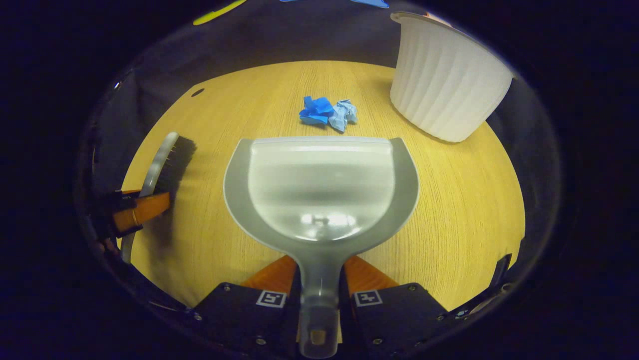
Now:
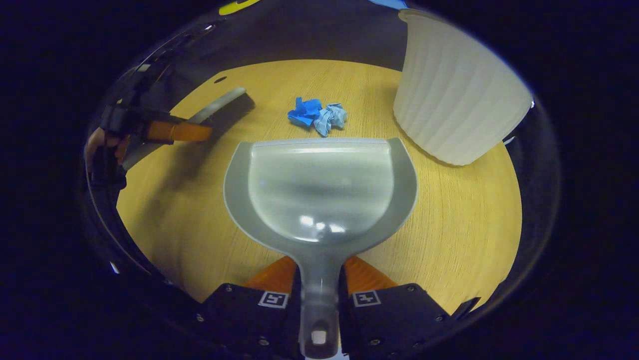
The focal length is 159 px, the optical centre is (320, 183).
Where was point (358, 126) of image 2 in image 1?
[366, 119]
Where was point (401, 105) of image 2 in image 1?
[401, 96]
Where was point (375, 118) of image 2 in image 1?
[378, 111]
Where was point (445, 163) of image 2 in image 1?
[446, 142]
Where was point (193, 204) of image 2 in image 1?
[216, 229]
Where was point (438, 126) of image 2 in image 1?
[439, 111]
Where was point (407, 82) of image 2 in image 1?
[406, 76]
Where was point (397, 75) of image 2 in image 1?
[377, 69]
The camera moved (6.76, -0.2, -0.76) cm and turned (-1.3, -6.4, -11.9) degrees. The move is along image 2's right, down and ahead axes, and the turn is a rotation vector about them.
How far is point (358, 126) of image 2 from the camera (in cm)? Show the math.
Same point in image 1: (366, 119)
Lens distortion: too large to triangulate
Estimated depth ≈ 22.6 cm
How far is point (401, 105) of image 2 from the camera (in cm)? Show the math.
Same point in image 1: (401, 96)
Lens distortion: too large to triangulate
Estimated depth ≈ 19.4 cm
